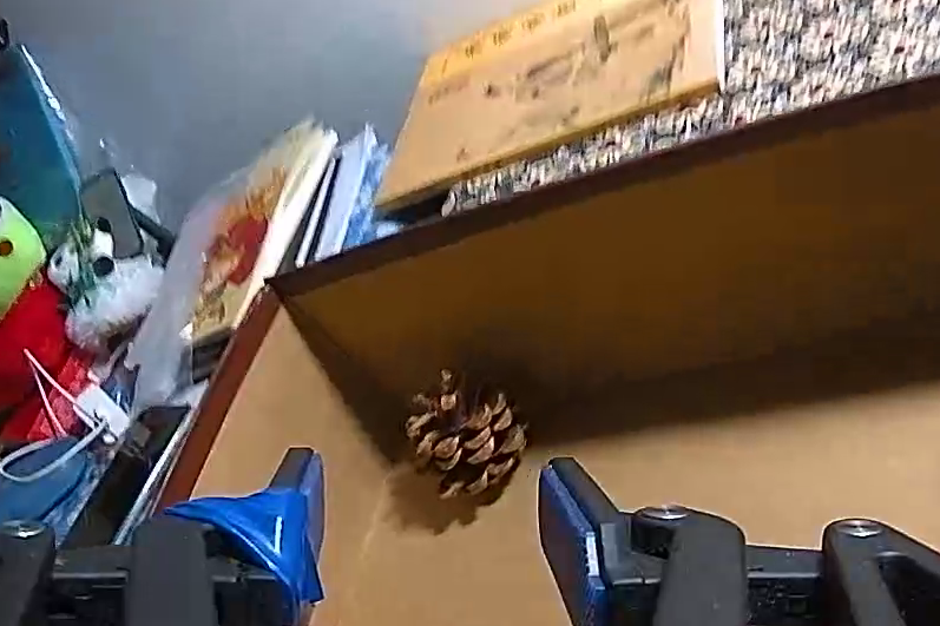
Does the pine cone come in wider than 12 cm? no
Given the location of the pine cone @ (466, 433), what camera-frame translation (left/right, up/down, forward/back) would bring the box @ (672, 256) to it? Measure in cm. left 7.0, then down 7.2, then forward 5.5
